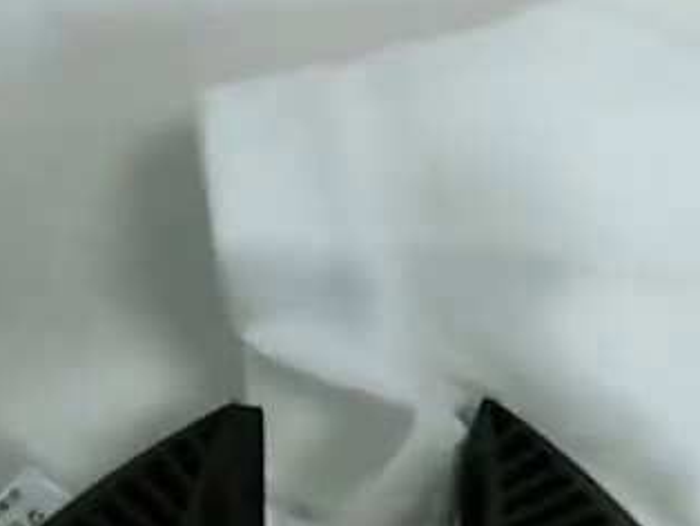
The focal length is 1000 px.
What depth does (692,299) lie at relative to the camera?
0.140 metres

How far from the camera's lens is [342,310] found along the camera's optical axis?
0.451 ft

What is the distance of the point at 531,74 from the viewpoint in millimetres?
128

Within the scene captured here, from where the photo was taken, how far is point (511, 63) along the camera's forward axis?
12.7 cm

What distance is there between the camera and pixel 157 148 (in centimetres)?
13.0

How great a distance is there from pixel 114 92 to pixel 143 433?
5.1 centimetres

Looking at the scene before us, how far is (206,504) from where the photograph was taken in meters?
0.116

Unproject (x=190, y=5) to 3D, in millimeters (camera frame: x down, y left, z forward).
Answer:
(-31, 19, 123)

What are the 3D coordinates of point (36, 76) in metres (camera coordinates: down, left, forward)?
(-0.023, 0.039, 0.126)

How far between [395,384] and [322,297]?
0.017m

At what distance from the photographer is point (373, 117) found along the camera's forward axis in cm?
12.9

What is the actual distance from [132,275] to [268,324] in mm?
20

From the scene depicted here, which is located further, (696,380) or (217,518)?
(696,380)

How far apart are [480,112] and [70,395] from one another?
7.0cm

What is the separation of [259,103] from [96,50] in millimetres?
21

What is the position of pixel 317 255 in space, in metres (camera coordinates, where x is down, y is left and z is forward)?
(-0.001, 0.004, 0.134)

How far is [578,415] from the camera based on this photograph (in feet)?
0.470

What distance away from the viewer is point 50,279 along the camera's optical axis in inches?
5.38

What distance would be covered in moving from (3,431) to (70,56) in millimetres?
57
